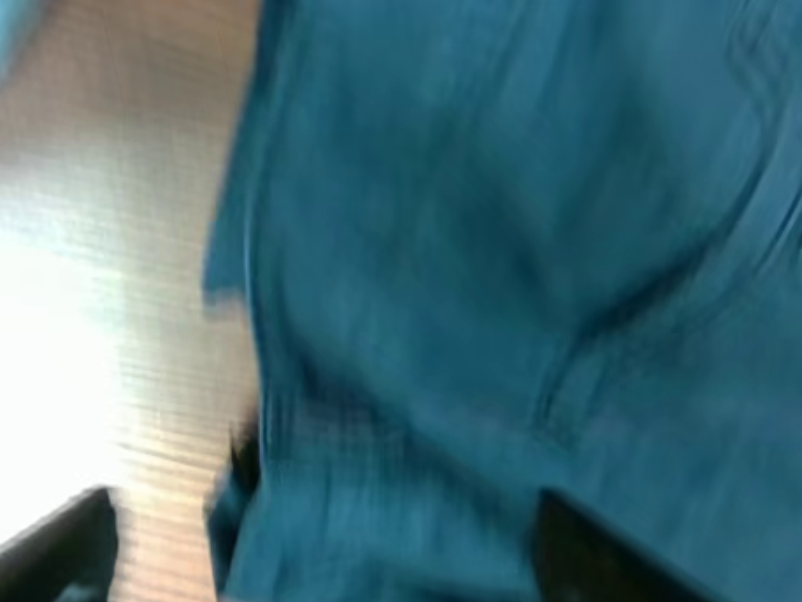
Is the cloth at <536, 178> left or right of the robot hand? Confirmed: right.
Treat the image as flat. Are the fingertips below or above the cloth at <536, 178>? In the image, the fingertips are below the cloth at <536, 178>.
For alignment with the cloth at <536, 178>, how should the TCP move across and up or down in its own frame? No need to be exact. It's 6 cm to the right and 3 cm up.
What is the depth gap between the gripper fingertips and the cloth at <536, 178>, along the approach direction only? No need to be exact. Approx. 11 cm.
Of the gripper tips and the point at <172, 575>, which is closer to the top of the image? The gripper tips are closer to the top edge than the point at <172, 575>.
